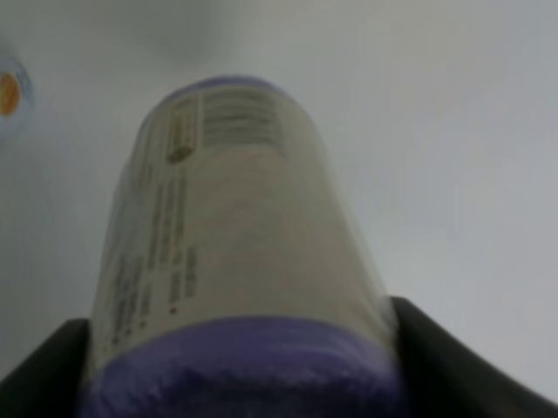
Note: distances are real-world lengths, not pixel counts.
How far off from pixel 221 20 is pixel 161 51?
0.037m

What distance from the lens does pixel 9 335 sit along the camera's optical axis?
33.1cm

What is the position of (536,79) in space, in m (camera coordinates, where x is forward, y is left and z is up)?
(0.298, -0.139, 0.078)

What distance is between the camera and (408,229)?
0.316 meters

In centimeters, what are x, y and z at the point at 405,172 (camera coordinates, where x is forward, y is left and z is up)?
(31.0, -7.0, 2.7)

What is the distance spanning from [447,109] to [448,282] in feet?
0.334

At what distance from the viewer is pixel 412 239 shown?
0.317m

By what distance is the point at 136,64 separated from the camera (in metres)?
0.298

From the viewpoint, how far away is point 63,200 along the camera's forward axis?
314 millimetres

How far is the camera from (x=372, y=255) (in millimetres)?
319

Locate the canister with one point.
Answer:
[235,235]

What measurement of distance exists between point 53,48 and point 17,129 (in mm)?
49

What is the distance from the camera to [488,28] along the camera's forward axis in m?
0.293

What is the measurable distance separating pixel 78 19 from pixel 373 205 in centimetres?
19.3

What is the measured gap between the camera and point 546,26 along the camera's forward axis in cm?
29.3
